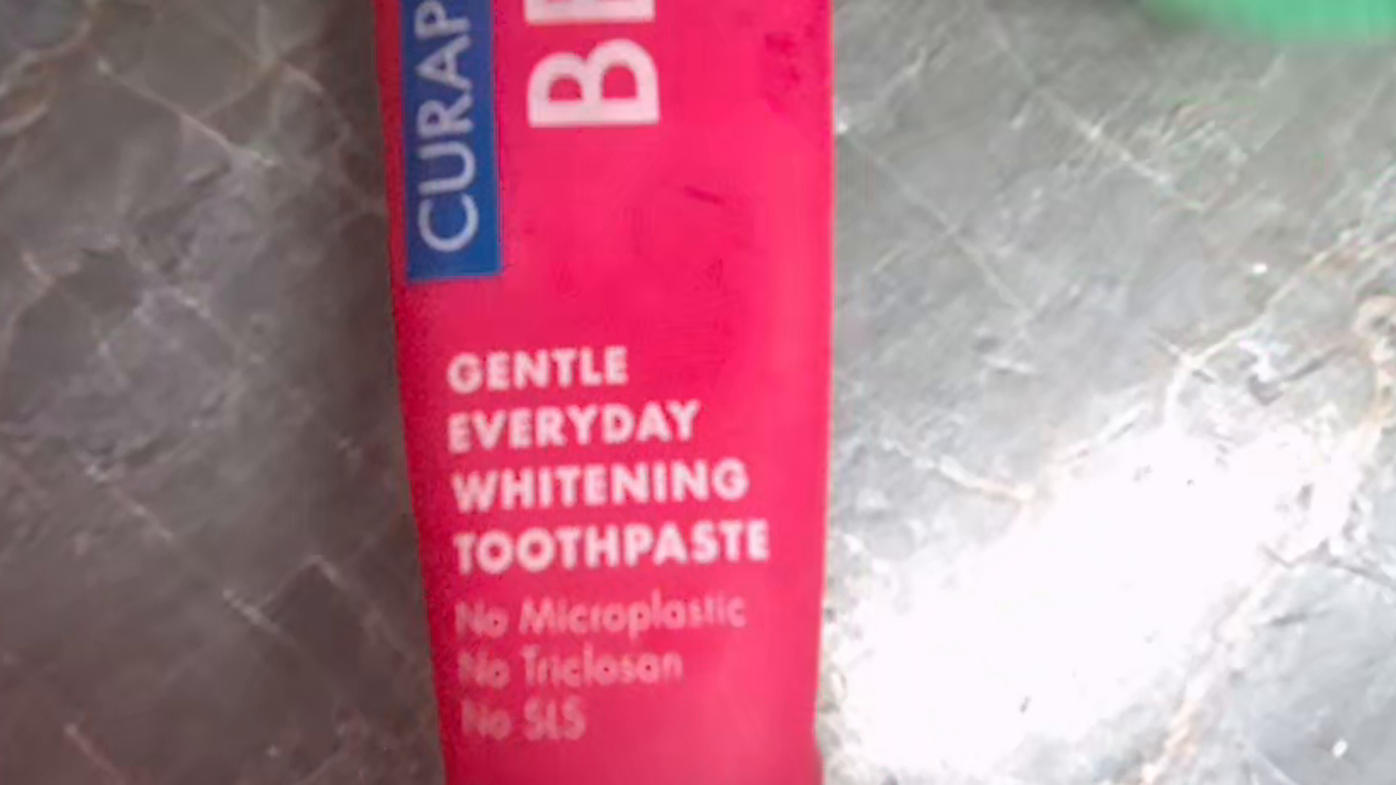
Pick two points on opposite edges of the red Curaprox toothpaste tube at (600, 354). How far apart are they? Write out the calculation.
True size ≈ 3.1 cm
Opposite edges: (400, 364), (827, 344)
Apparent size = sqrt((827 - 400)^2 + (364 - 344)^2) = 427 px
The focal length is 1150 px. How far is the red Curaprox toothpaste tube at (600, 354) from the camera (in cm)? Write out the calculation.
Depth = focal length * true size / apparent size = 1150 * 3.1 / 427 = 8.3 cm
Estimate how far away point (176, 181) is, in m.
0.104
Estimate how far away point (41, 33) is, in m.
0.102
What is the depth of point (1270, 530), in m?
0.113
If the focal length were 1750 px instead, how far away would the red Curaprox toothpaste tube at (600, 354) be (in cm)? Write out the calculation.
Depth = focal length * true size / apparent size = 1750 * 3.1 / 427 = 12.7 cm
